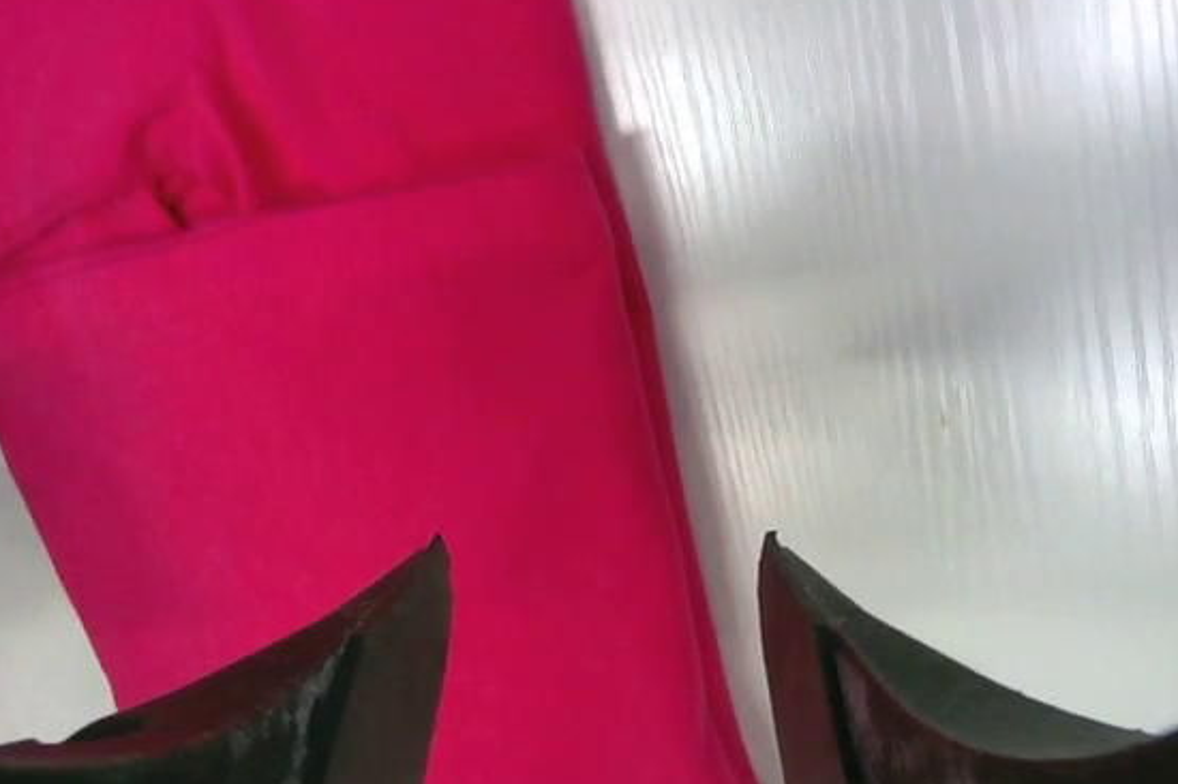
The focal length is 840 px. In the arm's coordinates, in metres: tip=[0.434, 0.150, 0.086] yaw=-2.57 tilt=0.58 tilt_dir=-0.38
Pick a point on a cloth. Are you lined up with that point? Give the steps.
Cloth: at (300, 311)
Spot straight below the gripper: (709, 431)
Gap right in the picture ~ -0.112 m
Gap up in the picture ~ 0.024 m
Picture right, in the arm's axes = (cos(yaw), sin(yaw)) = (cos(-2.57), sin(-2.57)) = (-0.841, -0.541)
Picture up, in the arm's axes = (-sin(yaw), cos(yaw)) = (0.541, -0.841)
Move = gap right * picture right + gap up * picture up = -0.112 * (-0.841, -0.541) + 0.024 * (0.541, -0.841) = (0.107, 0.040) m
New position = tip + move = (0.434, 0.150) + (0.107, 0.040) = (0.541, 0.190) m
Length of the move = sqrt(0.107**2 + 0.040**2) = 0.114 m
Lined up (within 0.02 m)? 0.114 >= 0.02, so no
